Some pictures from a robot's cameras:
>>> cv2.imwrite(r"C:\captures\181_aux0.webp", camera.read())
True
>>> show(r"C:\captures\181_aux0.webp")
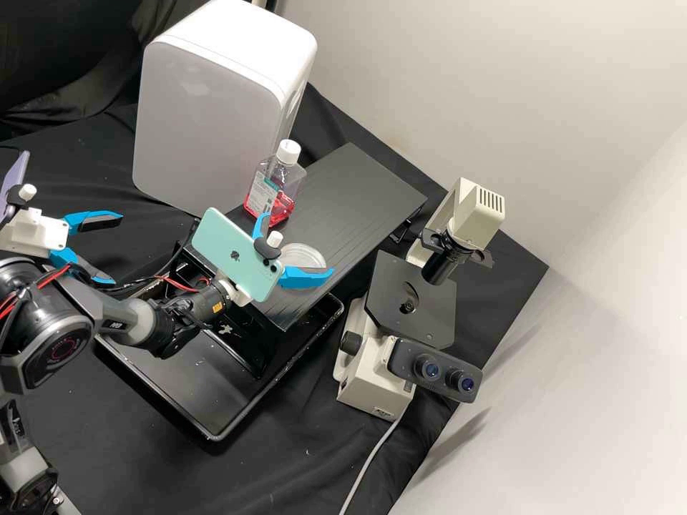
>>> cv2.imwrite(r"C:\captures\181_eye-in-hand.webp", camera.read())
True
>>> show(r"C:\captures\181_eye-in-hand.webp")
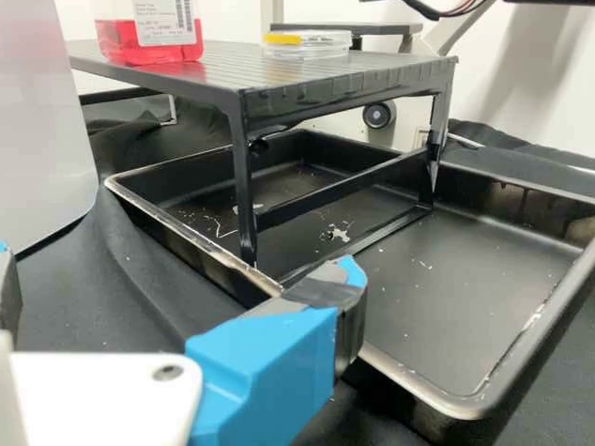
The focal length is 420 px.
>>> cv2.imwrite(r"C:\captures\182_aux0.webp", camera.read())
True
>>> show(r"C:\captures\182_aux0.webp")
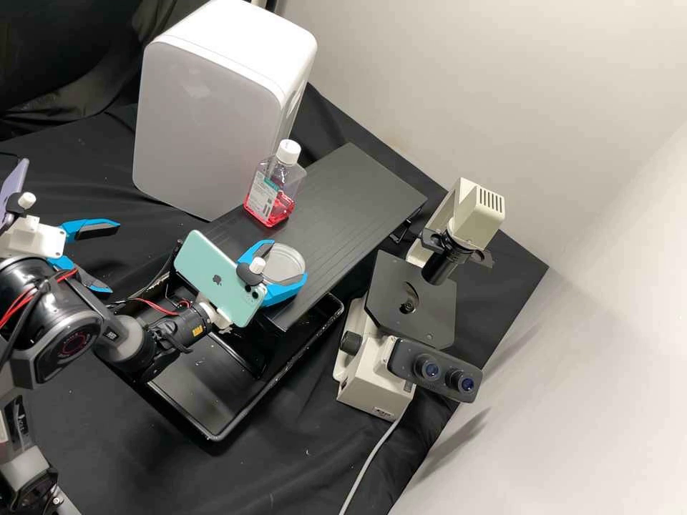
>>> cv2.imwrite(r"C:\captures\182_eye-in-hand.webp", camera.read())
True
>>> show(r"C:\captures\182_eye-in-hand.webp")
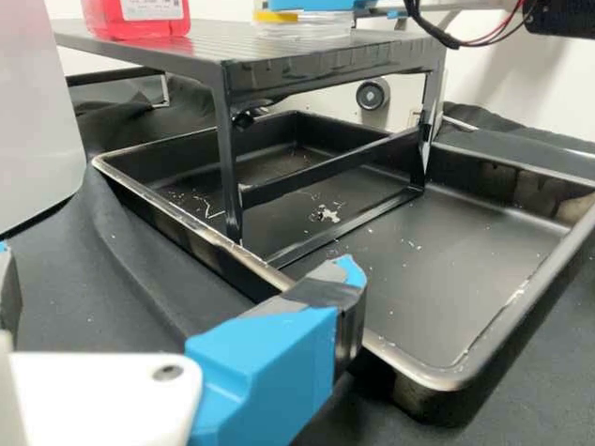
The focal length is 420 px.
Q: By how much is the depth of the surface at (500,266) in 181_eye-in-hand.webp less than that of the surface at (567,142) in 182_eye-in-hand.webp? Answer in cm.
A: 20.3
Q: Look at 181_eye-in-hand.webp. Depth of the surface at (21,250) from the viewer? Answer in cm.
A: 34.4
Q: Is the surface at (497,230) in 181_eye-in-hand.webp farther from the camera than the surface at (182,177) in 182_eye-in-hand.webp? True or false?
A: False.
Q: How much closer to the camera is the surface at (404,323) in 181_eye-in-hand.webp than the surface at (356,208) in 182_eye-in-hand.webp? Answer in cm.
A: 11.2
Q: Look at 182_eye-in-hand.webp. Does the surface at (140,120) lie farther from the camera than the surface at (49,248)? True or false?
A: True.
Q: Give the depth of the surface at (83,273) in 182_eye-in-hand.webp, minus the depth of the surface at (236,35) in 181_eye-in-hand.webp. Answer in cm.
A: -61.1
